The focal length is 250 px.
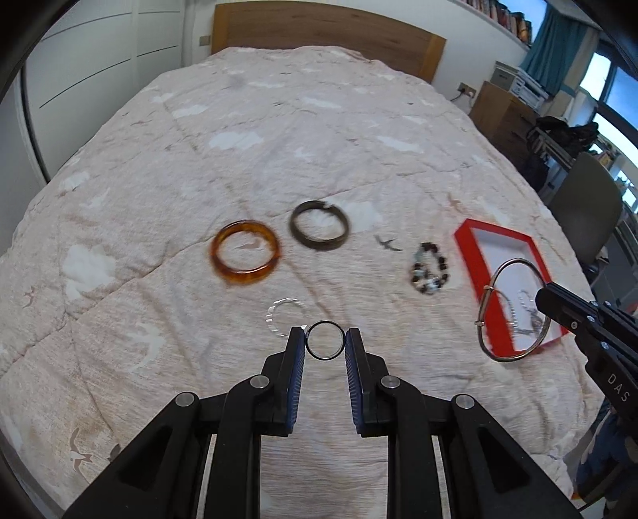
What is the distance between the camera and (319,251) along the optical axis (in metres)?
0.28

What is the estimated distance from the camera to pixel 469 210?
38.7 cm

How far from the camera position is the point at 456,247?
326 mm

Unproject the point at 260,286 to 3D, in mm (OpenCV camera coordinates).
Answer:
(-63, 14, 240)

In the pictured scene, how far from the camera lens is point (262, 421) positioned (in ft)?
0.21

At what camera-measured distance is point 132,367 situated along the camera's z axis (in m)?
0.17

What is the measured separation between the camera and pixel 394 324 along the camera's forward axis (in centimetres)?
24.4

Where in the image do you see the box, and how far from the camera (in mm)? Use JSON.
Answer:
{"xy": [470, 254], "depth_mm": 303}

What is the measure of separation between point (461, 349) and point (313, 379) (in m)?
0.17

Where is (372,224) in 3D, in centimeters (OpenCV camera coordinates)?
(6.3, -6.3, 31.4)

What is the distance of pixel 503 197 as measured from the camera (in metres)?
0.49

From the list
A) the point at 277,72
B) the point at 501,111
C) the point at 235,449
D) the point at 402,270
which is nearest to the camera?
the point at 235,449

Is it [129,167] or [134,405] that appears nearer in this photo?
[134,405]

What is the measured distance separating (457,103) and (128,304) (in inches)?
87.79

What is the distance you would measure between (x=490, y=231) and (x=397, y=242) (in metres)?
0.19

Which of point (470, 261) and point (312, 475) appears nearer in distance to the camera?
point (312, 475)

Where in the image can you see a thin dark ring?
(319, 354)

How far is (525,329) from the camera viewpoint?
0.904 feet

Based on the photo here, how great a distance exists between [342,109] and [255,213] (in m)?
0.51
